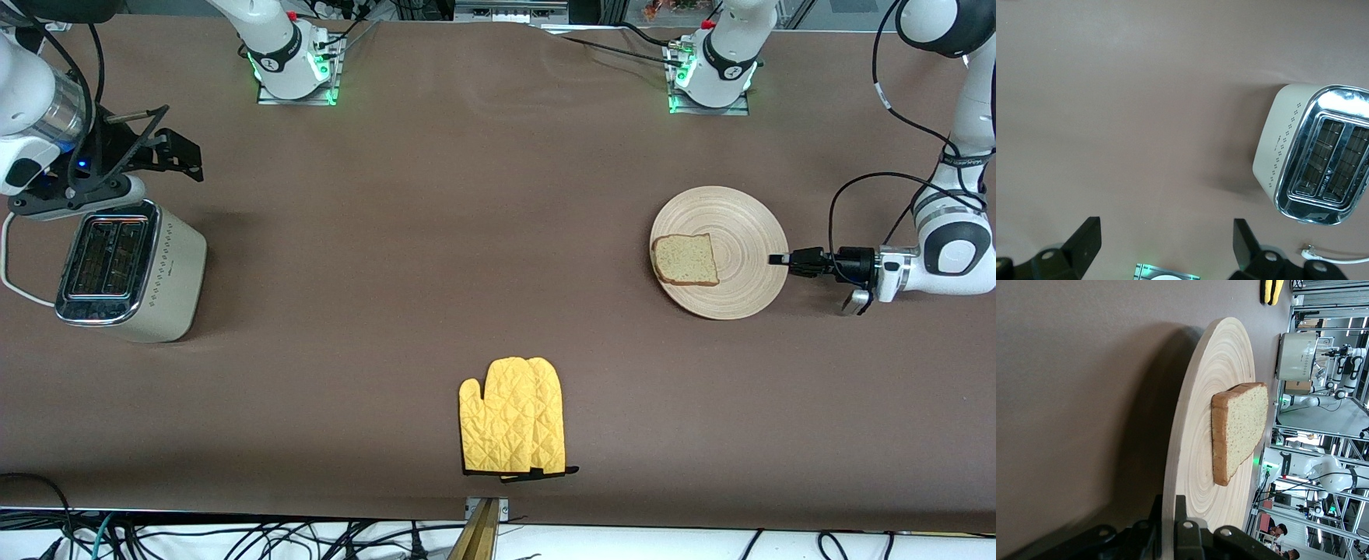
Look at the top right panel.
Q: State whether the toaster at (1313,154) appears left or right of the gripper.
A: Right.
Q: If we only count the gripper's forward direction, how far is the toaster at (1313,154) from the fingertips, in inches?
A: About 9.5 in.
